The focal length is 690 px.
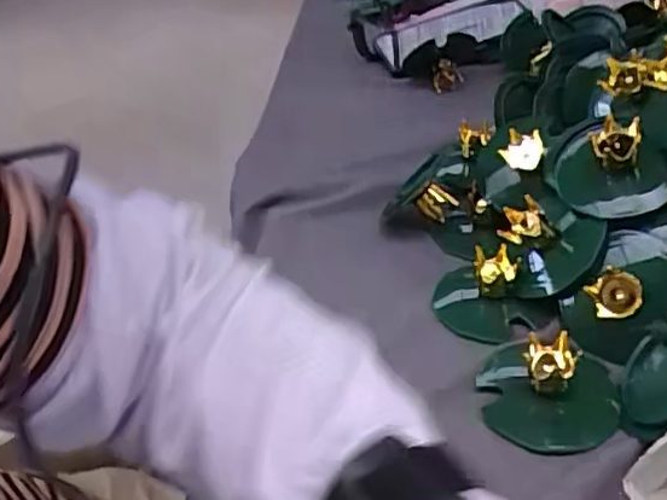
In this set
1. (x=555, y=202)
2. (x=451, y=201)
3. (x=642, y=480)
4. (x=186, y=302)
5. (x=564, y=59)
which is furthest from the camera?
(x=564, y=59)

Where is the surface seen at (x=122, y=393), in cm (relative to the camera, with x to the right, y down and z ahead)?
(-7.6, 5.1, 24.8)

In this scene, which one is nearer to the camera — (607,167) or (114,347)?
(114,347)

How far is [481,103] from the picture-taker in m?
0.81

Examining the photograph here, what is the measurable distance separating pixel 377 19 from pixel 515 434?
73.0 cm

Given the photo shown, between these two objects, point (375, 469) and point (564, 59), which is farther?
point (564, 59)

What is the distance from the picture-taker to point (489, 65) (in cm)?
77.6

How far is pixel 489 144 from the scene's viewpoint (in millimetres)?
556

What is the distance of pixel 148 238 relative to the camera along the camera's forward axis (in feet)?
0.87

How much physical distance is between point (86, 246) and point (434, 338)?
0.834 feet

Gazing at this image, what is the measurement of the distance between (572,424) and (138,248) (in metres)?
0.25

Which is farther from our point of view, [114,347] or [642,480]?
[642,480]

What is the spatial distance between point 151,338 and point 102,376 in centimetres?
2.3

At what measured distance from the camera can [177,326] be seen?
0.25 m

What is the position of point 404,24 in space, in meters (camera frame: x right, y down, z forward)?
(0.097, -0.308, 0.947)

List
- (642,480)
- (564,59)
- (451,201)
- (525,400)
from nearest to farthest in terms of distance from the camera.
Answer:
1. (642,480)
2. (525,400)
3. (451,201)
4. (564,59)

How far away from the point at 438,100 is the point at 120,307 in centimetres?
64.2

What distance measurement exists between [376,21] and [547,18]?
0.33 m

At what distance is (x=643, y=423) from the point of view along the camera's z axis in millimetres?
351

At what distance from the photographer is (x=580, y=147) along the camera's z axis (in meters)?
0.46

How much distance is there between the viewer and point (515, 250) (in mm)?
439

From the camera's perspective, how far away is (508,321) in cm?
44.0

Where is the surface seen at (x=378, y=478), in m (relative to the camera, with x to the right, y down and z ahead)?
(0.015, 0.074, 0.223)
